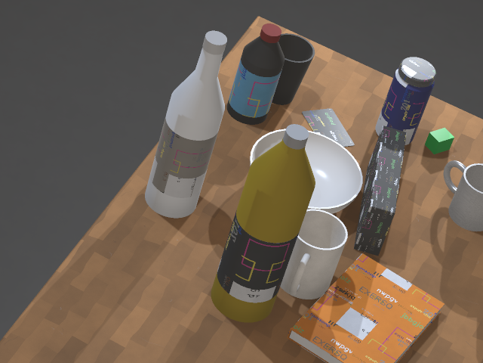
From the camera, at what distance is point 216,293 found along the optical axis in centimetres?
257.0

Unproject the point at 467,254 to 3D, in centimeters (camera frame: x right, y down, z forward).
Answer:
(33.2, 10.7, 277.7)

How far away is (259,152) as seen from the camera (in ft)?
9.150

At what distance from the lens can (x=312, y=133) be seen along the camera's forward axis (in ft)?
9.252

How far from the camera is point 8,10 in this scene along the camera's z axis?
4.462 metres

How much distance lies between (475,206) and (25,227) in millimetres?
1412

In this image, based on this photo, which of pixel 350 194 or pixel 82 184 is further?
pixel 82 184

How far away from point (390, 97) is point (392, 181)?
200 millimetres

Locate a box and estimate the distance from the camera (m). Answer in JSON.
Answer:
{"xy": [380, 190], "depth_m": 2.700}

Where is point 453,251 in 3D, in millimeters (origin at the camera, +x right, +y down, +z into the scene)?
(312, 102, 2775)

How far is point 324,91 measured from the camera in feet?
9.775

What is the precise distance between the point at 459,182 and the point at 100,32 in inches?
72.44

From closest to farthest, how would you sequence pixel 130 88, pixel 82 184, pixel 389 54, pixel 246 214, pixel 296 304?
pixel 246 214, pixel 296 304, pixel 82 184, pixel 130 88, pixel 389 54

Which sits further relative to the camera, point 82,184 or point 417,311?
point 82,184

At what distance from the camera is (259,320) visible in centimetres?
257.9

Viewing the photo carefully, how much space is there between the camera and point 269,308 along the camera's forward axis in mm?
2579

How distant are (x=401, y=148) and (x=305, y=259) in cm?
30.5

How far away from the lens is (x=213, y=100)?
256.3 cm
